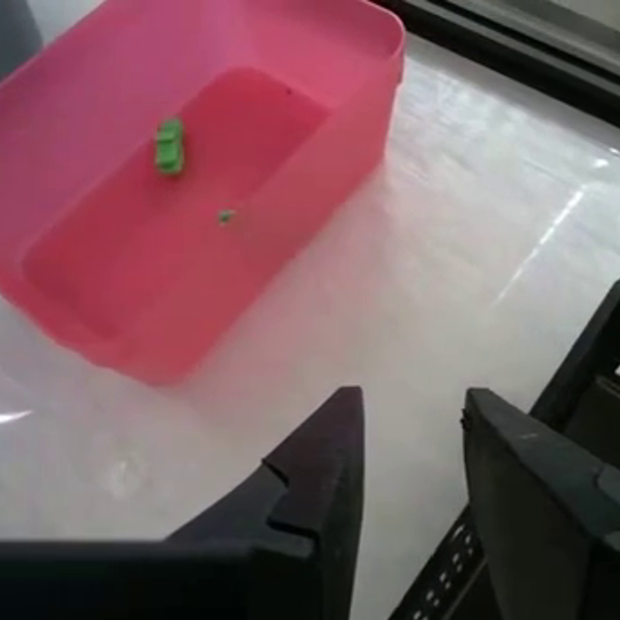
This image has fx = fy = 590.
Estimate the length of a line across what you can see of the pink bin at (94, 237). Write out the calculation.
Physical span ≈ 13.4 cm
Edge pixels: (66, 36), (296, 250)
Apparent span = √((296 − 66)² + (250 − 36)²) = 314 px
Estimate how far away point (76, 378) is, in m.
0.254
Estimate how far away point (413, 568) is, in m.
0.218
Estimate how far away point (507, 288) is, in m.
0.265
